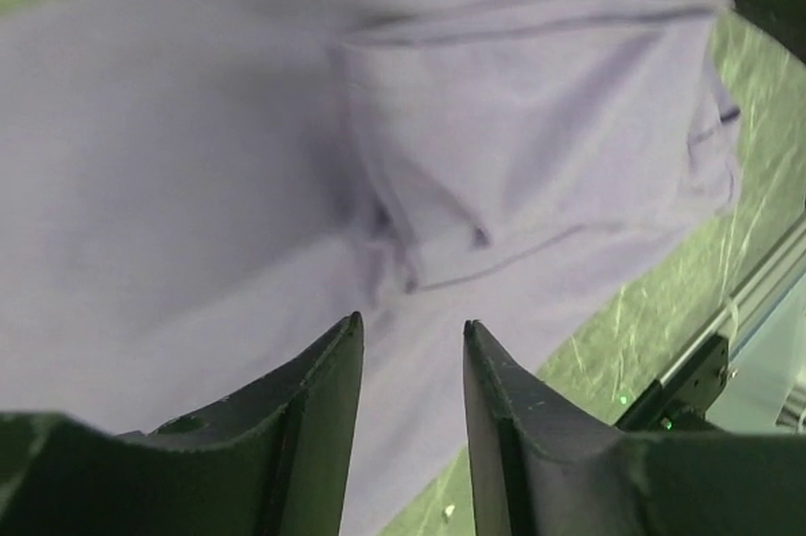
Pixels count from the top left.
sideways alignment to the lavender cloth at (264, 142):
Left by 0.05m
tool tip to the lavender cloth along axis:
0.05m
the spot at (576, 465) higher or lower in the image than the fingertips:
Lower
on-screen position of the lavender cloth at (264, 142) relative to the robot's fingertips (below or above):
Above
